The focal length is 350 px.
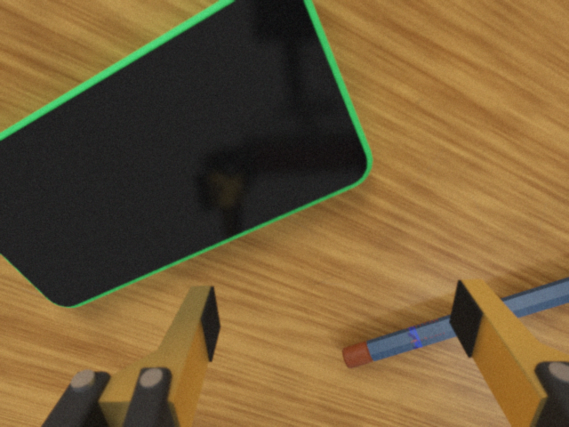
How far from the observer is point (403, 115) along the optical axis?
0.12 m

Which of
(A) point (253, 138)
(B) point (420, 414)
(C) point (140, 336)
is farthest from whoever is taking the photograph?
(B) point (420, 414)

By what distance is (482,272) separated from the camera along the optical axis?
0.491 ft

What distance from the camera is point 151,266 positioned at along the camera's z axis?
13.9 centimetres

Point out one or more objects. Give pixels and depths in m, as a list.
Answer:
- pencil (444, 330): 0.154 m
- phone (179, 150): 0.117 m

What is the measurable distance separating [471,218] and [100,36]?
14.3 centimetres

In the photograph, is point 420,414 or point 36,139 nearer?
point 36,139

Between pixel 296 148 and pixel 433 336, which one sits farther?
pixel 433 336

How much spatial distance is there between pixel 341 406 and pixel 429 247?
0.11m

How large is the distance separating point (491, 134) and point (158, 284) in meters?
0.14

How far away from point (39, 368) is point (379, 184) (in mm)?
187

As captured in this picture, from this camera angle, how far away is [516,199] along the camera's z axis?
0.13 m

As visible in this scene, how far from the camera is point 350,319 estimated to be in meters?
0.16

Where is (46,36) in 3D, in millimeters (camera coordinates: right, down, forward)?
(-73, -54, 108)

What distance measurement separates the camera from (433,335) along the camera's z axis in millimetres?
155

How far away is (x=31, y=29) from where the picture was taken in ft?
0.35

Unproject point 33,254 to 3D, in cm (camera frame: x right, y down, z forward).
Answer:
(-9.6, 1.6, 13.6)

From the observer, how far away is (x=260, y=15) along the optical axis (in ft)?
0.32
